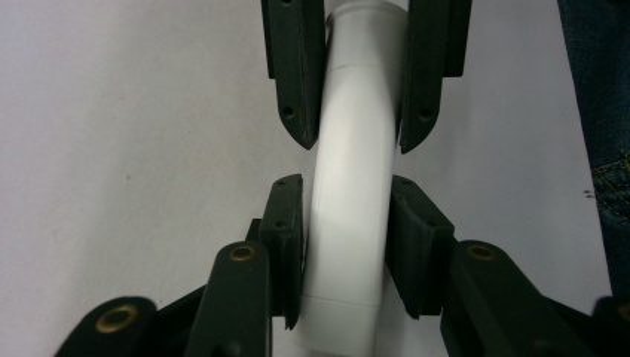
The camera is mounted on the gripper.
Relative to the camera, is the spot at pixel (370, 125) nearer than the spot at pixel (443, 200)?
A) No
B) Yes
B
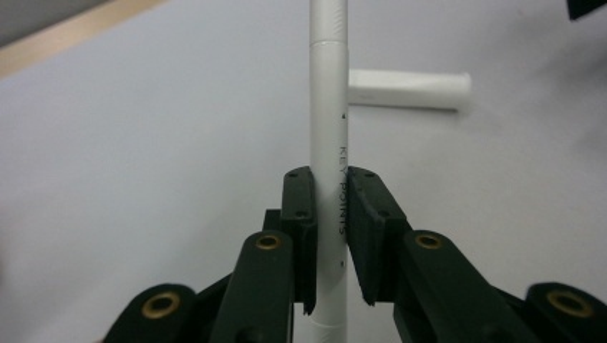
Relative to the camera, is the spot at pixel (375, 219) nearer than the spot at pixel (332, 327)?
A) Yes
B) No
A
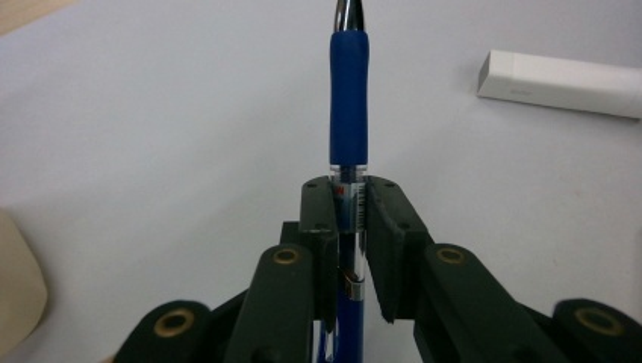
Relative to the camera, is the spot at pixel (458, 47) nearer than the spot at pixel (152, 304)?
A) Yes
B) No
B
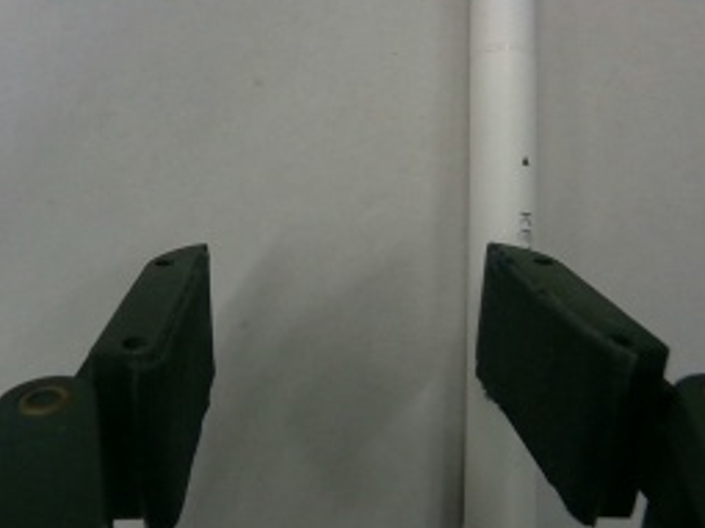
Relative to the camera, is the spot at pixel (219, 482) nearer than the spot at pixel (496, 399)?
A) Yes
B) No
B
